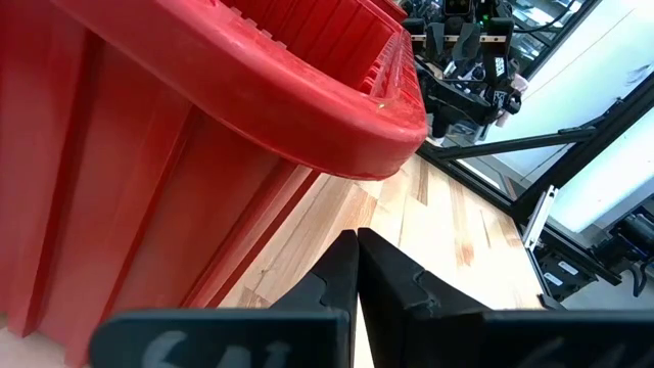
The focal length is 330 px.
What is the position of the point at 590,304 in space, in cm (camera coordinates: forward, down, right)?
(74.9, 26.7, 59.7)

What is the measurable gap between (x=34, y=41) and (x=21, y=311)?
0.157 meters

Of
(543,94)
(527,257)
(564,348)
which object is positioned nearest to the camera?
(564,348)

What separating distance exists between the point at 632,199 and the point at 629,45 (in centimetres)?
152.5

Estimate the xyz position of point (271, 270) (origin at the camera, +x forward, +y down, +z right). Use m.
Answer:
(0.305, 0.076, -0.053)

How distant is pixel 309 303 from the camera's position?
0.061 m

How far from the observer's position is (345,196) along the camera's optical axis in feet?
1.535

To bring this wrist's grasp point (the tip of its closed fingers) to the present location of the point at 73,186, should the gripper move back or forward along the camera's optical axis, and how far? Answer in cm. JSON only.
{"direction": "forward", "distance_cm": 2.1}

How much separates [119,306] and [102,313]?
0.012 metres

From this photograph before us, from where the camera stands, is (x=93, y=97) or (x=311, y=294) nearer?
(x=311, y=294)

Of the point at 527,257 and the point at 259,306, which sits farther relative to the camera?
the point at 527,257

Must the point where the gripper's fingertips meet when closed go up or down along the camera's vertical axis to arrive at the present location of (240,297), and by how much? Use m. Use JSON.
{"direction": "down", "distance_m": 0.070}

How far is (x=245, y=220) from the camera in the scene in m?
0.121

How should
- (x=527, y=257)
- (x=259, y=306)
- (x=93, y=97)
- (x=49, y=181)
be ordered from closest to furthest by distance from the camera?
1. (x=93, y=97)
2. (x=49, y=181)
3. (x=259, y=306)
4. (x=527, y=257)

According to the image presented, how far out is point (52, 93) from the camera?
10.7cm

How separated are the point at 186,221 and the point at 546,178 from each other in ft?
2.577

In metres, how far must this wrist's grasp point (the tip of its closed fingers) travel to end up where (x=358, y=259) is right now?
0.026

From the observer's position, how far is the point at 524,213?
2.447ft

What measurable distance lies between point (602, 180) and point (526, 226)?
12.144 ft

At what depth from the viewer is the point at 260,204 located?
11.7 centimetres

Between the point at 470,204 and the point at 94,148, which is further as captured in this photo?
the point at 470,204

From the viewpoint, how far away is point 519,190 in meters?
0.815

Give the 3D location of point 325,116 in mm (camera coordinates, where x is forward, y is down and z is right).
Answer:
(70, -15, -1)

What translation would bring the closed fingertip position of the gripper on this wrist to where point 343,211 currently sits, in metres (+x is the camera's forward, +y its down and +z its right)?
(0.330, 0.012, 0.009)

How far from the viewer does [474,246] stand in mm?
555

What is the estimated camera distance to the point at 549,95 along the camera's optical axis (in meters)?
3.652

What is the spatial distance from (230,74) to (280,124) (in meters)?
0.014
